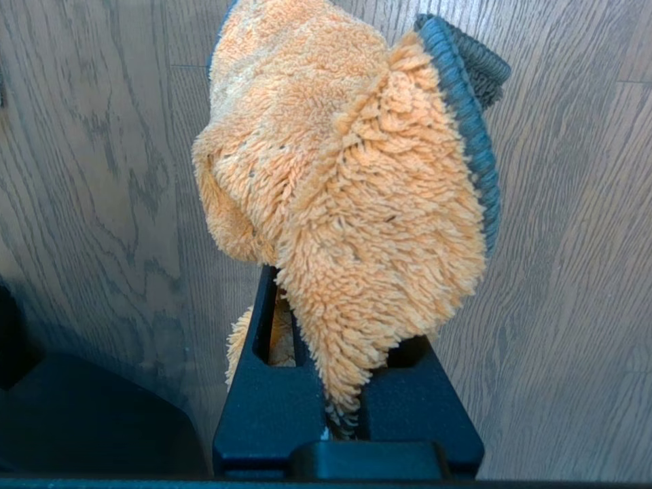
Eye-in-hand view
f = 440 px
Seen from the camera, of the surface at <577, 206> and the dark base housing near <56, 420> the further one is the surface at <577, 206>.
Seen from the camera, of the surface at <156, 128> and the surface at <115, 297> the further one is the surface at <115, 297>.
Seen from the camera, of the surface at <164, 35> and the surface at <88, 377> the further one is the surface at <88, 377>.
